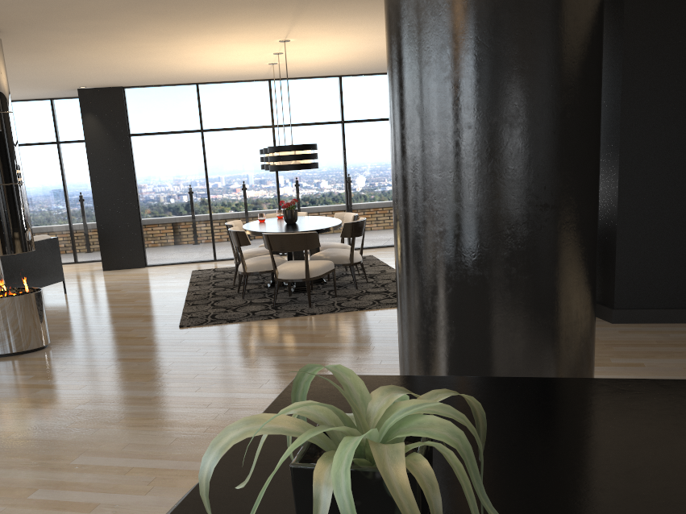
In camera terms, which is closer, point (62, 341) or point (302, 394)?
point (302, 394)

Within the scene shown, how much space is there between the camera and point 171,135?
1116 centimetres

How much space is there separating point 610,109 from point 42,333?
17.3 ft

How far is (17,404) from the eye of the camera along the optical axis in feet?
15.9

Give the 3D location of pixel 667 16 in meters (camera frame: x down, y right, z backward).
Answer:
(-1.82, 2.48, -5.71)

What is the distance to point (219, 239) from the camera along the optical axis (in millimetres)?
11468

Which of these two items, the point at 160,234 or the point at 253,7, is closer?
the point at 253,7

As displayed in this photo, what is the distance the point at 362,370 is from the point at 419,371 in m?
2.64

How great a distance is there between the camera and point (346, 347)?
5.84 meters

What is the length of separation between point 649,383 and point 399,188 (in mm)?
1282

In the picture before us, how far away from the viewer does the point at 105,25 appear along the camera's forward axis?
621cm

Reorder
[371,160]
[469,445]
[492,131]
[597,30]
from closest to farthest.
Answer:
[469,445], [492,131], [597,30], [371,160]

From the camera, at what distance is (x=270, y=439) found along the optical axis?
4.10 ft

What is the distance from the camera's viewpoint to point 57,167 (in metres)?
12.1

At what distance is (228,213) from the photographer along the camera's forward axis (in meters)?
11.4

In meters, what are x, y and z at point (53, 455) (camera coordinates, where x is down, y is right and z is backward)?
(1.12, -1.64, -3.91)

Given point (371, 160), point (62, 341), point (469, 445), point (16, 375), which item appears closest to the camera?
point (469, 445)

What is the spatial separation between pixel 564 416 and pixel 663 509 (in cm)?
35

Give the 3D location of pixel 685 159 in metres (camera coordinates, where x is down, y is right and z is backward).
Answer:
(-0.77, 2.72, -5.82)

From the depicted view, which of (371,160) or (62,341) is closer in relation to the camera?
(62,341)

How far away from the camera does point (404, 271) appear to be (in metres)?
2.57

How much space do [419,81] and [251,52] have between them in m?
6.35

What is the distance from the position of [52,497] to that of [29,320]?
10.5ft
